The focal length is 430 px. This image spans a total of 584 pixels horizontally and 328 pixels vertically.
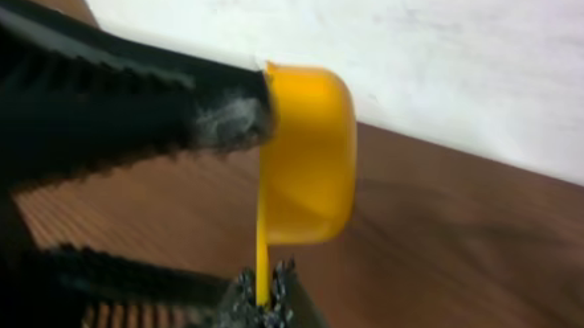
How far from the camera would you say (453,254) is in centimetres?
38.6

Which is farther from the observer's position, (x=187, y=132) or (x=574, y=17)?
(x=574, y=17)

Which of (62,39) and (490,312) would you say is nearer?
(62,39)

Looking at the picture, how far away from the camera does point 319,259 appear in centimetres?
41.0

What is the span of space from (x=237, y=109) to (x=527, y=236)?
14.94 inches

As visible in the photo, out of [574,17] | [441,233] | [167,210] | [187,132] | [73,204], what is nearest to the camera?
[187,132]

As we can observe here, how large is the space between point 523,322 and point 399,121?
232 mm

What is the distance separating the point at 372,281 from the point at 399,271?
2.4 cm

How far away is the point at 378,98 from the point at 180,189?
0.25 m

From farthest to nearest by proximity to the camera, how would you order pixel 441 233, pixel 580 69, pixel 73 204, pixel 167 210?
pixel 73 204
pixel 167 210
pixel 441 233
pixel 580 69

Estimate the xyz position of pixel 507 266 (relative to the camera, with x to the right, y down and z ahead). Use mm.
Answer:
(177, 85, 369)

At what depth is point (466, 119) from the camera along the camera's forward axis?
17.07 inches

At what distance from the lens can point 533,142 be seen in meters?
0.41

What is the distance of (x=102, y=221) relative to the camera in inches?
19.97

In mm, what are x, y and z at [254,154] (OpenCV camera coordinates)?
(-47, -12, 535)

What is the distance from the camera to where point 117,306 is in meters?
0.13

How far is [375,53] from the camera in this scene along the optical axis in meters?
0.44

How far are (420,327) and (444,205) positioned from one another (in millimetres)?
124

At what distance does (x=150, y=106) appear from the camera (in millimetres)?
72

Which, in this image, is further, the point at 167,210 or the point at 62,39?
the point at 167,210

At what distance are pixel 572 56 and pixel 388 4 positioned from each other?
0.15 meters

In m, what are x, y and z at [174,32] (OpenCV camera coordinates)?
(-0.180, -0.200, 0.637)

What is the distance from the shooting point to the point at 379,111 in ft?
1.63
